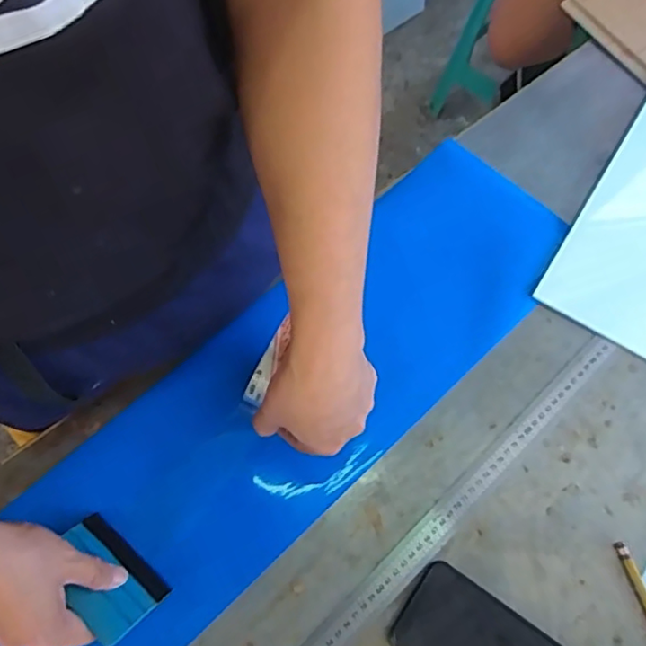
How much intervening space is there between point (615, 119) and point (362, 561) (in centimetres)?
57.0

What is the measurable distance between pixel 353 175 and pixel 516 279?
1.106 feet

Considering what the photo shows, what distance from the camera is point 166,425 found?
0.543 meters

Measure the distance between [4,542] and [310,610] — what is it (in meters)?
0.249

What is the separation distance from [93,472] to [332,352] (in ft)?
0.915

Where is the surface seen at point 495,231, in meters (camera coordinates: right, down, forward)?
(0.186, -0.099, 0.652)

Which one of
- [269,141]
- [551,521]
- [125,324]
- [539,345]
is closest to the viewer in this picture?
[269,141]

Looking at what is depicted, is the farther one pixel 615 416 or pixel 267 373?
pixel 615 416

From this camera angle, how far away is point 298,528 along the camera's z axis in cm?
51.6

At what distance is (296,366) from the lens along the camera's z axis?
399 millimetres

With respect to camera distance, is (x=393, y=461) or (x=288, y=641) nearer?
(x=288, y=641)

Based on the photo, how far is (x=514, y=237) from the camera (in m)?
0.644

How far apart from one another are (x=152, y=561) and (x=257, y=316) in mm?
241

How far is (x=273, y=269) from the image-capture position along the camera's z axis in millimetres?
558

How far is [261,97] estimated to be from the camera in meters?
0.333

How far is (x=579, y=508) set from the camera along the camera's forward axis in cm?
53.2

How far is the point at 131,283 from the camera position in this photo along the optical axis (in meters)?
0.402

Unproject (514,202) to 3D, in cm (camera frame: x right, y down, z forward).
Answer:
(20.8, -13.0, 65.8)

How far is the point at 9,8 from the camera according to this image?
0.199m

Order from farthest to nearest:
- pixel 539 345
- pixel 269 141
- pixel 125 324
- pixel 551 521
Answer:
pixel 539 345 > pixel 551 521 > pixel 125 324 > pixel 269 141

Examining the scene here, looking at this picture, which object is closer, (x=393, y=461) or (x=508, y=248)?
(x=393, y=461)

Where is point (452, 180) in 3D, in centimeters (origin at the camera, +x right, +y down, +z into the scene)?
(14.5, -16.0, 67.8)

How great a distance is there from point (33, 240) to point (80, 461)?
0.969 feet
